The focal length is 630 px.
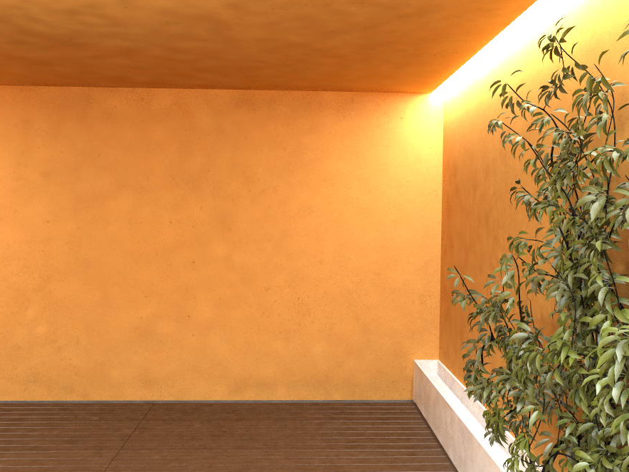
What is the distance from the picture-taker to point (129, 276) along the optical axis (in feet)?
20.0

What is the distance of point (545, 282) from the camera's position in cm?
274

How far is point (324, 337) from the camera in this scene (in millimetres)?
6157

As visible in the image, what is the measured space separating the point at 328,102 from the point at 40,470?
393 cm

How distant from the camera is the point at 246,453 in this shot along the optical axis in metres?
4.76

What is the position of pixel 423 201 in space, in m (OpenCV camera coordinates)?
(1.06, -0.33, 6.13)

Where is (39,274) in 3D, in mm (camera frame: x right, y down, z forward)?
(-2626, 367, 6054)

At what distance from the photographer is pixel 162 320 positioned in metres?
6.11

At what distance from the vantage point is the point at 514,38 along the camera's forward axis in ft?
13.5

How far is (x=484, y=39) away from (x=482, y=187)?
3.72 feet

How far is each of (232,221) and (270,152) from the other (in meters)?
0.76

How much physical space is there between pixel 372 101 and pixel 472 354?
2.58 m

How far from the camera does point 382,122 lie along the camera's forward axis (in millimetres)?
6095

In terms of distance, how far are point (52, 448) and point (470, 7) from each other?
14.1 feet

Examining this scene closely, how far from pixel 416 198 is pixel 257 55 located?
7.35ft

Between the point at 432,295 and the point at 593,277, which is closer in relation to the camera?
the point at 593,277

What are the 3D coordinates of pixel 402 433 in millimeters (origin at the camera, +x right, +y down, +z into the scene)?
(732, 1641, 5231)

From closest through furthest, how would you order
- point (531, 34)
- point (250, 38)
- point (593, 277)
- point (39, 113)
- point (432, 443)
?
point (593, 277) < point (531, 34) < point (250, 38) < point (432, 443) < point (39, 113)

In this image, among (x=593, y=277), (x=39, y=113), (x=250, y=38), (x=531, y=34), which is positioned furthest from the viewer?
(x=39, y=113)

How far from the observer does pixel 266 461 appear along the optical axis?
462 centimetres

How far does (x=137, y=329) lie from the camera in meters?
6.10

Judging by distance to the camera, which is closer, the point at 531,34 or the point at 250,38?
the point at 531,34
